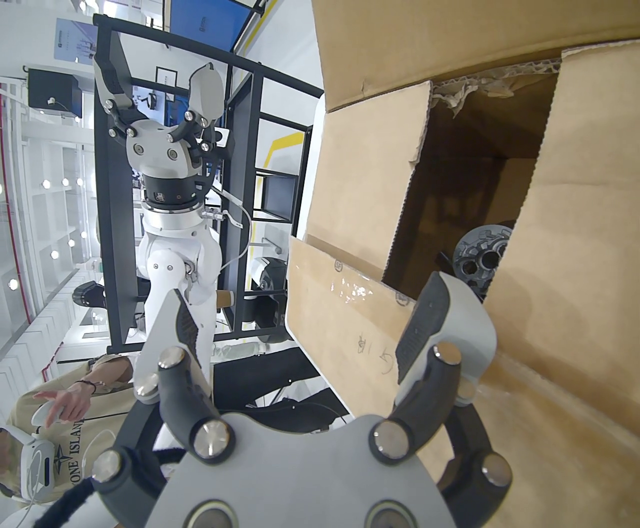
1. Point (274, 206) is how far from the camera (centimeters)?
184.4 cm
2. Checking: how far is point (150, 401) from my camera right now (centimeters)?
7.1 cm
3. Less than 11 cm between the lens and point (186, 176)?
nope
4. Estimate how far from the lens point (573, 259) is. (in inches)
3.5 in
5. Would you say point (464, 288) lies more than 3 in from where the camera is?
yep
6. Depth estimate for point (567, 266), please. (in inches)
3.6 in
